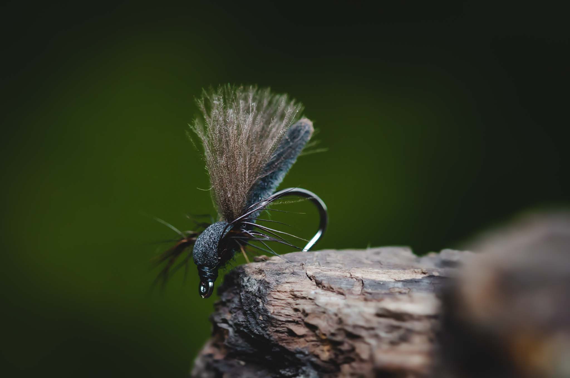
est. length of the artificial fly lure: 0.02 metres
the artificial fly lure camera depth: 0.05 metres
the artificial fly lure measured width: 0.01 metres
